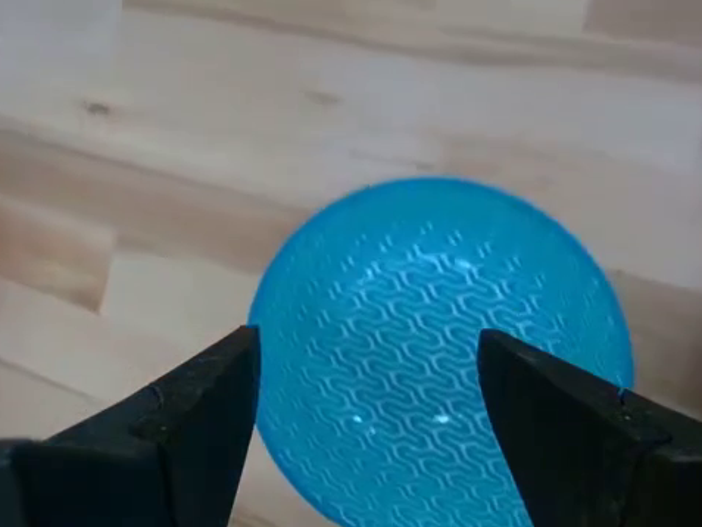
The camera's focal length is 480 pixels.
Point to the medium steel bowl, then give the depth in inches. I don't see the medium steel bowl anywhere in the frame.
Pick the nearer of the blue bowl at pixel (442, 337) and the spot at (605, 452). the spot at (605, 452)
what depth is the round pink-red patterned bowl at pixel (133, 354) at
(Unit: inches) I don't see any round pink-red patterned bowl in this image.
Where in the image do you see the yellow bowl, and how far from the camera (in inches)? I can't tell, because I don't see any yellow bowl.
